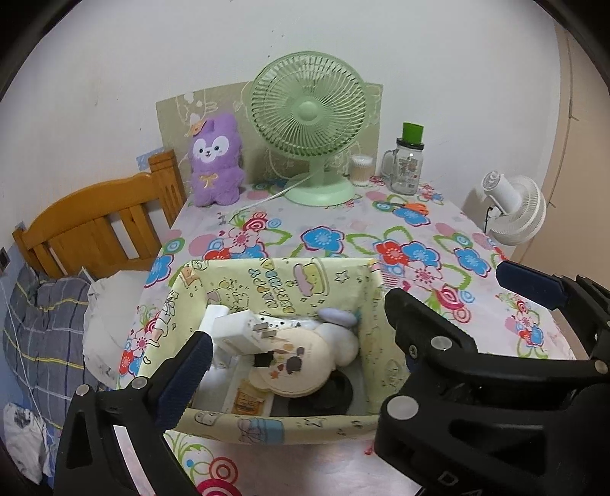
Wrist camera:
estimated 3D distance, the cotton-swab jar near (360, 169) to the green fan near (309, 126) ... 24.9 centimeters
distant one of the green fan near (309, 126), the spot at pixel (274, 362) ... The green fan near (309, 126)
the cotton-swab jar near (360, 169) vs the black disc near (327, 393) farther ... The cotton-swab jar
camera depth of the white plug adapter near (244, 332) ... 18.8 centimeters
